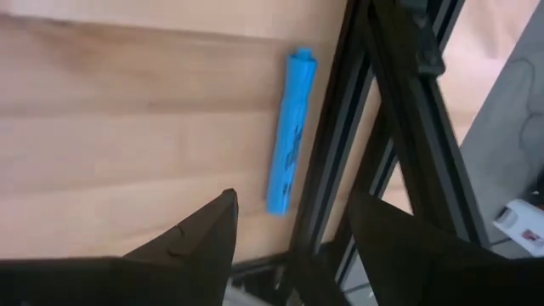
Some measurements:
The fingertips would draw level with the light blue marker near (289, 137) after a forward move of 0.08 metres.
